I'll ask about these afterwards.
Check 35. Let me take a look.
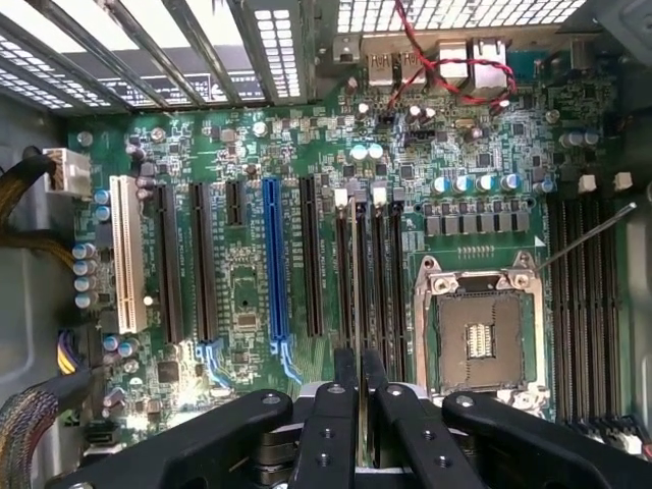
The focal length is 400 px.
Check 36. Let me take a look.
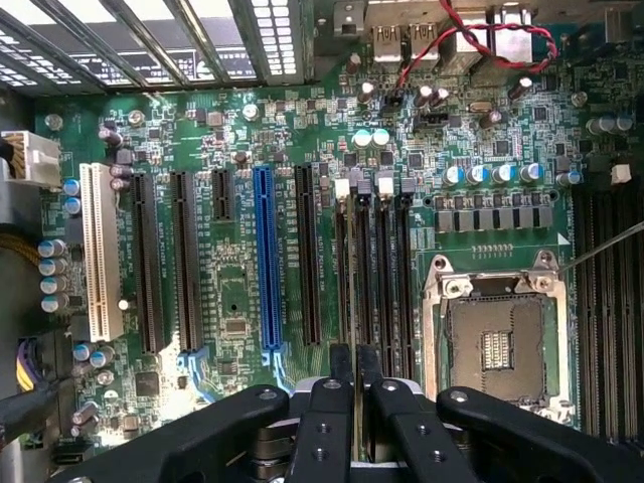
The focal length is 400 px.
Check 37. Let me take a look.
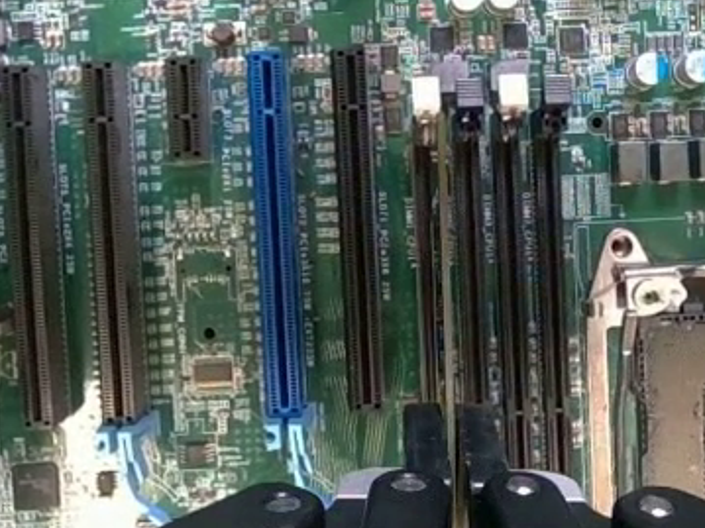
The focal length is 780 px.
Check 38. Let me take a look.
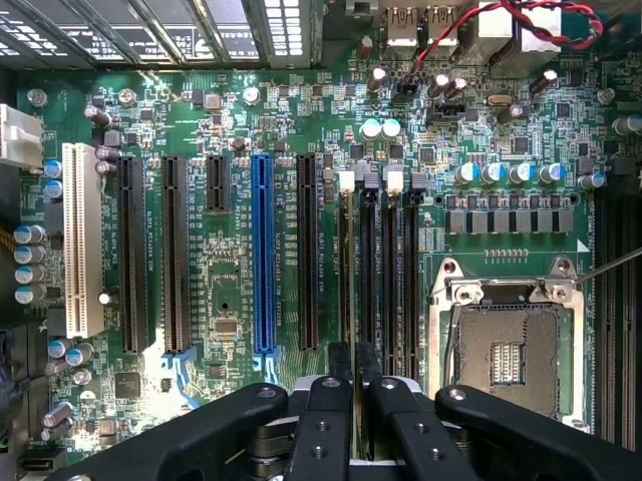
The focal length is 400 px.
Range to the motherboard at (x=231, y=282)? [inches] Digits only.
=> 7.5
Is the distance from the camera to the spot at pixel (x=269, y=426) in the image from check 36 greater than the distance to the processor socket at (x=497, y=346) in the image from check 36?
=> no
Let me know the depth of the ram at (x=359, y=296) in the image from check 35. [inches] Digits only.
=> 9.2
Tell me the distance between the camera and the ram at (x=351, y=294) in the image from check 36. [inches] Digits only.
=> 7.8
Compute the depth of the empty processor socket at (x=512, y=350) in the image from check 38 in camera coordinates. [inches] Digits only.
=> 7.5
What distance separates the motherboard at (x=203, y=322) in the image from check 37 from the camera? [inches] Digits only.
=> 8.1
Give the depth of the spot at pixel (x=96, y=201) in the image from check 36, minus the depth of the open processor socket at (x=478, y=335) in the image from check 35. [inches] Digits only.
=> -1.8
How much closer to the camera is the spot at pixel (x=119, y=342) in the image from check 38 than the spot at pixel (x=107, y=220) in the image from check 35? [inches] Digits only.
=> 1.5
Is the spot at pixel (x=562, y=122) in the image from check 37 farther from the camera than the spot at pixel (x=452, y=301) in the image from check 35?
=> no
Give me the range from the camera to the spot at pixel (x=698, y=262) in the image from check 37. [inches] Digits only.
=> 7.8
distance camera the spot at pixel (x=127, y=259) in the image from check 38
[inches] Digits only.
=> 7.2
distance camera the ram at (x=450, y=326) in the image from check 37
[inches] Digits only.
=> 7.7
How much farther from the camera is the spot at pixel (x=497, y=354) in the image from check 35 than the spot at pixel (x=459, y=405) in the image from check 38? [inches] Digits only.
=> 5.4
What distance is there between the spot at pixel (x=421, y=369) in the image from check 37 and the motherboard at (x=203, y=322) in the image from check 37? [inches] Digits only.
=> 2.3
